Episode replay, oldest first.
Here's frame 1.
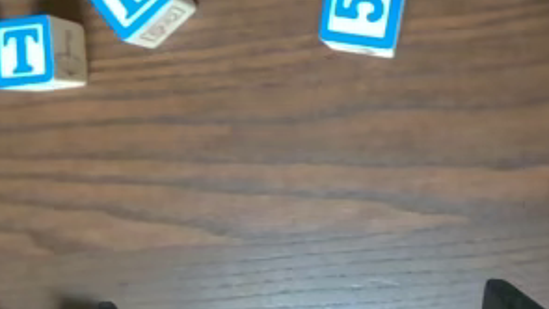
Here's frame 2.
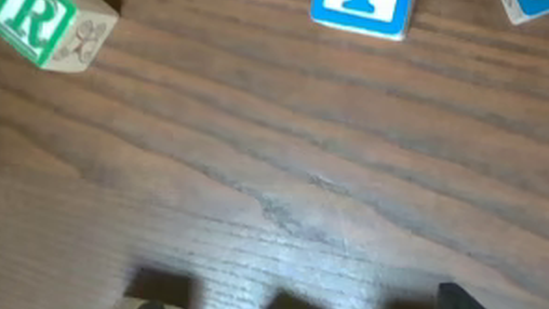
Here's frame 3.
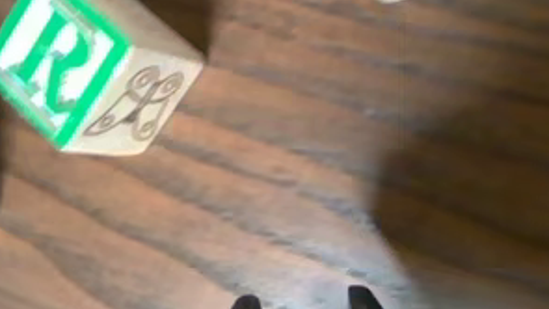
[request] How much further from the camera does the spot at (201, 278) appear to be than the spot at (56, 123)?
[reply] 0.02m.
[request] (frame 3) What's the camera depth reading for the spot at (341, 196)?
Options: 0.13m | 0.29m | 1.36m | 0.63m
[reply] 0.13m
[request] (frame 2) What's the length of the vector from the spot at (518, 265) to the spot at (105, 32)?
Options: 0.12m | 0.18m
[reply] 0.18m
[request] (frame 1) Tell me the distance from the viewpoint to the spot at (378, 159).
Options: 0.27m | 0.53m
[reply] 0.27m
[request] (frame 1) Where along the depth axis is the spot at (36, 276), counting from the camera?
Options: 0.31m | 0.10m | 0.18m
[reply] 0.31m
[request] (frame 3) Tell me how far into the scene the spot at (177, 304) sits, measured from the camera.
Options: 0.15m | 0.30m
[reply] 0.15m
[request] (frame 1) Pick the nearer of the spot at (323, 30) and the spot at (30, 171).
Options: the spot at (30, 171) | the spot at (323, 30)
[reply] the spot at (323, 30)
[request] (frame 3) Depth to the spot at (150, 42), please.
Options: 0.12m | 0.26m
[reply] 0.12m
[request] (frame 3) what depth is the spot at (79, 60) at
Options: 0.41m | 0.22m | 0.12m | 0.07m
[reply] 0.12m
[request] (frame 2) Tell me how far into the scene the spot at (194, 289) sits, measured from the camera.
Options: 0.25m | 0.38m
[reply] 0.25m
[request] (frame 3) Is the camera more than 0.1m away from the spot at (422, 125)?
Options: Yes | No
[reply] Yes
